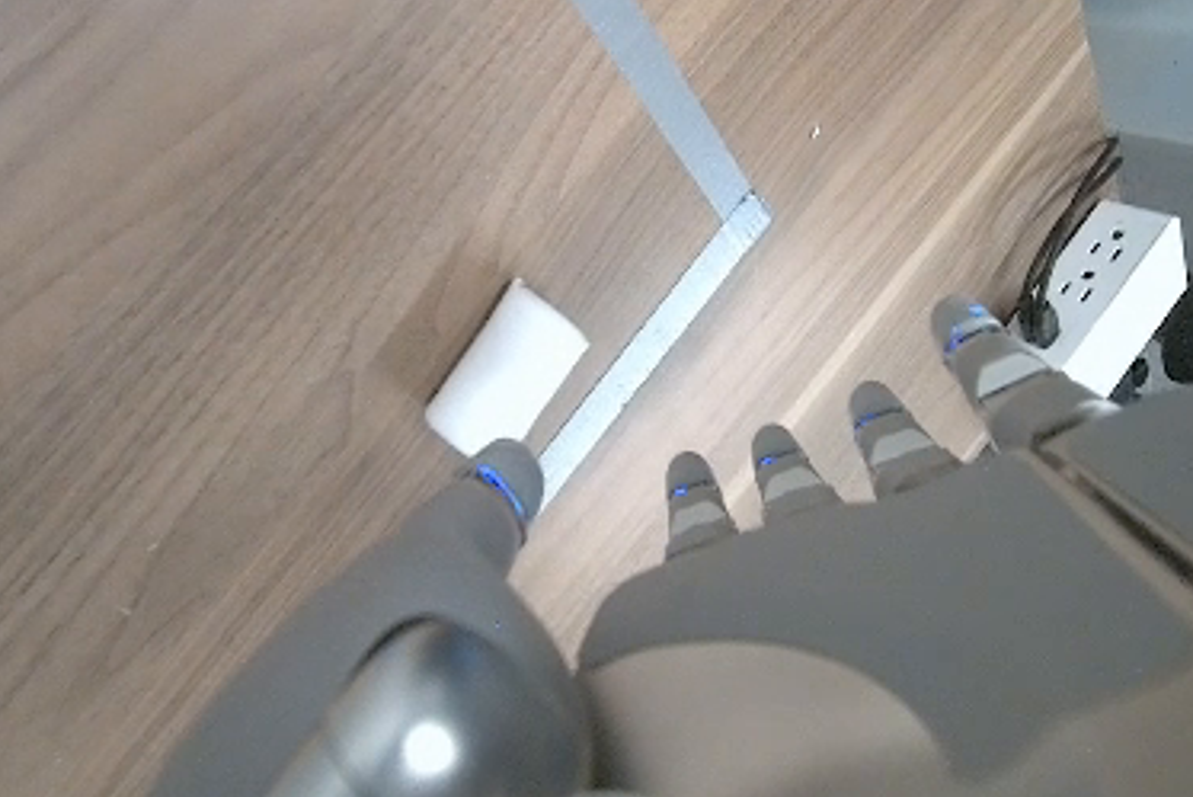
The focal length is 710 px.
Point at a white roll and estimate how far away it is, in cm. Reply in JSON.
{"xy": [503, 369], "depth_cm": 23.9}
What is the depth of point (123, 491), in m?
0.209
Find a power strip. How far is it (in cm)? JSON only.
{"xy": [1111, 283], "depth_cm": 40.0}
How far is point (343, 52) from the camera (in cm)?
20.1
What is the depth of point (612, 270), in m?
0.272
